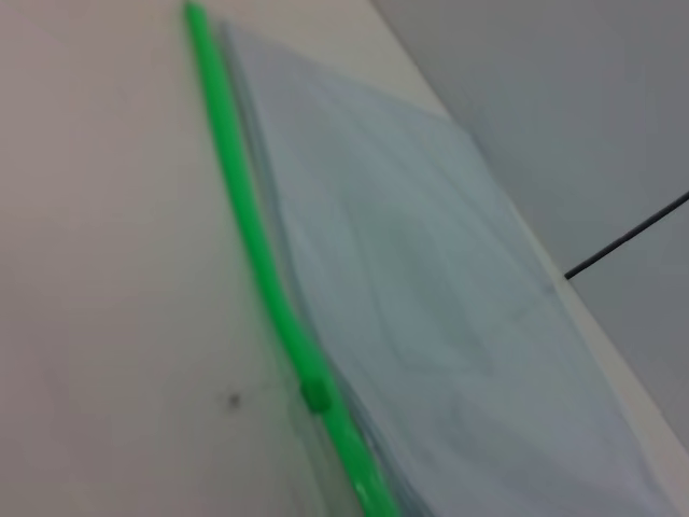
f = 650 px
Estimate how far from the lens pixel (384, 35) is. Answer in inches. Round it.
Answer:
19 inches.
Which is further off, pixel (170, 383) or pixel (468, 114)?
Answer:
Pixel (468, 114).
From the camera's point of view, is pixel (538, 242) or pixel (177, 395) farther away?
Answer:
Pixel (538, 242).
What's the straight distance from pixel (384, 35) over to pixel (177, 395) in inches? Round it.
Answer:
14 inches.
